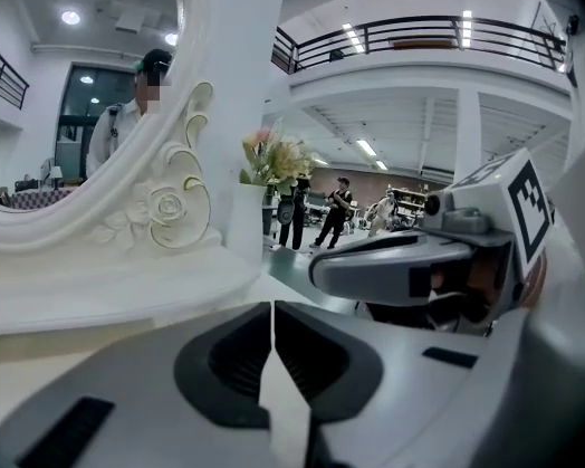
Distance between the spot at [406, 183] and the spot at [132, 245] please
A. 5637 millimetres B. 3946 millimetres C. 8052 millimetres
A.

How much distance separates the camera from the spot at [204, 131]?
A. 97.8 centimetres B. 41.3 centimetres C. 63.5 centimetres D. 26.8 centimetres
D.

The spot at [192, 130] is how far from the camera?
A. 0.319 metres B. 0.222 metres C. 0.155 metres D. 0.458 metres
B.

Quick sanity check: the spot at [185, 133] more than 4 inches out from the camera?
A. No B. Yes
B.

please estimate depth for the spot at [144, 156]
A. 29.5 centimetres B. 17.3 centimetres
B.

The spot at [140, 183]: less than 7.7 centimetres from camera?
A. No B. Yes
A.

